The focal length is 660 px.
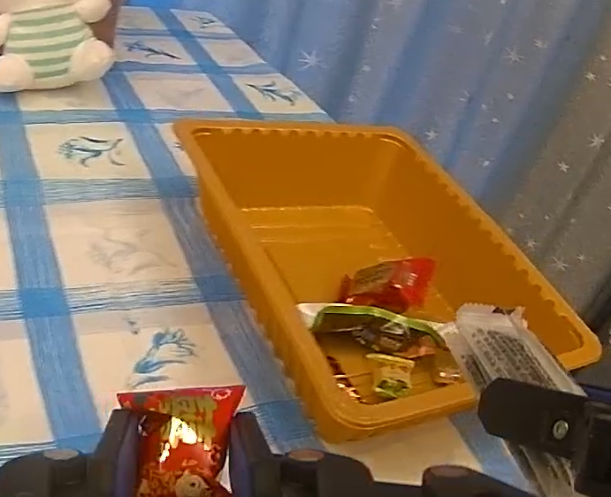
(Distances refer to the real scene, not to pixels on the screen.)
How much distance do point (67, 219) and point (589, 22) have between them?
3.317ft

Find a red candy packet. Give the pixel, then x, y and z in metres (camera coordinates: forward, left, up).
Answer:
(179, 467), at (0.136, 0.027, -0.048)

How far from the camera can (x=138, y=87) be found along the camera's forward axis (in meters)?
0.633

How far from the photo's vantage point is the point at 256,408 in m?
0.372

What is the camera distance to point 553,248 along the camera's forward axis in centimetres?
135.8

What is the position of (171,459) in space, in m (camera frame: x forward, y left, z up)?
(0.137, 0.028, -0.046)

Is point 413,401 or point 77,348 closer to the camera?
point 413,401

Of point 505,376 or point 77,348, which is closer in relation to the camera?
point 505,376

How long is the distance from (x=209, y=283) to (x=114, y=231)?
79 millimetres

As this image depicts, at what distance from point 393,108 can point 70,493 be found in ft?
3.312

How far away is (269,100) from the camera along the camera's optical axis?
69.6 centimetres

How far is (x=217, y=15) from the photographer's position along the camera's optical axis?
909 mm

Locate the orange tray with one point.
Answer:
(232, 203)

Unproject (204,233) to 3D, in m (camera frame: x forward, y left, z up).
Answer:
(0.484, 0.074, 0.012)

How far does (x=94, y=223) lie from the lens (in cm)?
45.3

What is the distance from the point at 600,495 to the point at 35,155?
18.59 inches

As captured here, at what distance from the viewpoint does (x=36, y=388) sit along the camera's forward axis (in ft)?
1.086

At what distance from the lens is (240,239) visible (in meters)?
0.383

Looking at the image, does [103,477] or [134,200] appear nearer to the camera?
[103,477]
